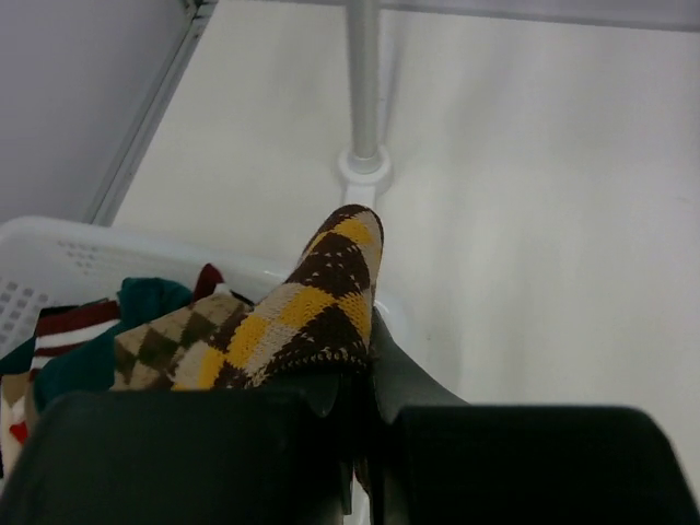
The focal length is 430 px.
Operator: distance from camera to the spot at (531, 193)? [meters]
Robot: about 0.440 m
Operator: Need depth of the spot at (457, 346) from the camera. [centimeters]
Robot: about 38.1 cm
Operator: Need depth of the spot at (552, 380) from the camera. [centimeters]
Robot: about 36.4 cm
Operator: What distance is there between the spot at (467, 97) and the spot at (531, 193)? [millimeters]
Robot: about 142 mm
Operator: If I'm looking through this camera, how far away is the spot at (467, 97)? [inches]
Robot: about 19.5 in
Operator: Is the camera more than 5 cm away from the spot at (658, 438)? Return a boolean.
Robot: false
